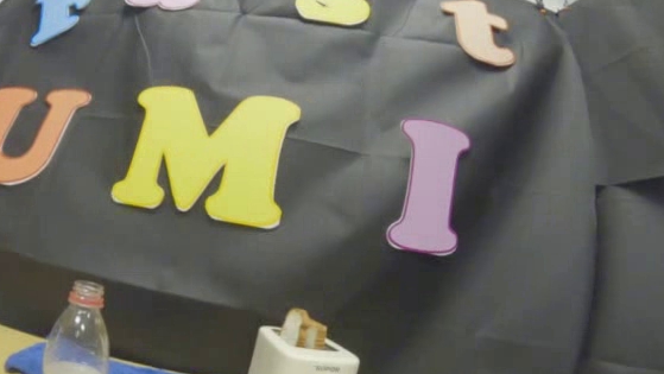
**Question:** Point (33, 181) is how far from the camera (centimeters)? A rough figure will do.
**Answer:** about 66 cm

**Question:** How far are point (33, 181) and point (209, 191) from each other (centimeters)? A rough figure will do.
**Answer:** about 43 cm

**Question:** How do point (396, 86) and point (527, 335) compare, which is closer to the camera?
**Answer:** point (527, 335)

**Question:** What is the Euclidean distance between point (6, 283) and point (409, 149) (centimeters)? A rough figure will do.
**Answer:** about 94 cm

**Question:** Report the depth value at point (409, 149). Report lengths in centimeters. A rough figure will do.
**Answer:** about 78 cm

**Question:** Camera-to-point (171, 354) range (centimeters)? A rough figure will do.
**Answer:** about 63 cm

